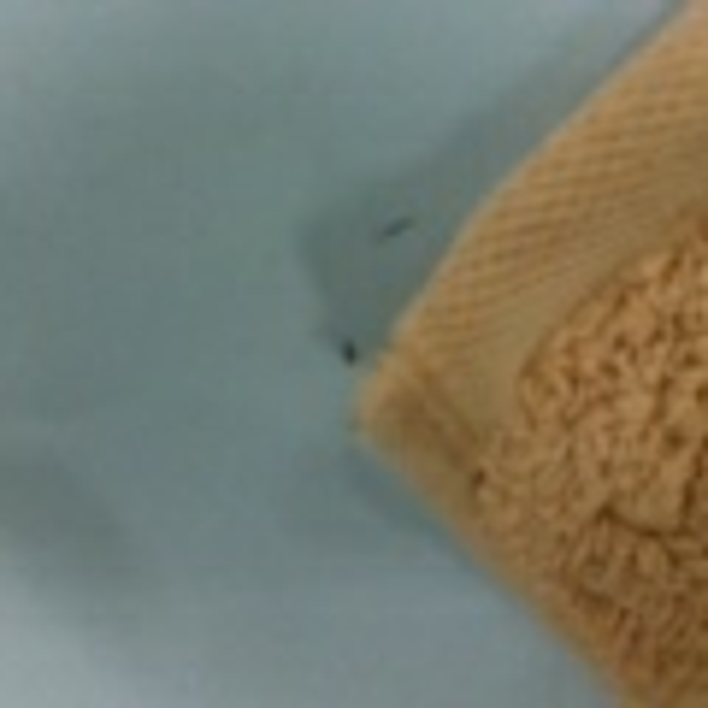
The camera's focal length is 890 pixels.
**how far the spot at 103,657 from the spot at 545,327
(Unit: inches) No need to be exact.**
About 2in.

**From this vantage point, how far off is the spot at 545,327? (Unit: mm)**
About 75mm.

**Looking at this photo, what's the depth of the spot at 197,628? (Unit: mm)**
About 85mm.

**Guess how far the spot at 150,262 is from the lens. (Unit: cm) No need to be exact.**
About 8cm.

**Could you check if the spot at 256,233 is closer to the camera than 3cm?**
No.

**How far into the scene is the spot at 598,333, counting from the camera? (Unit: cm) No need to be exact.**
About 8cm.

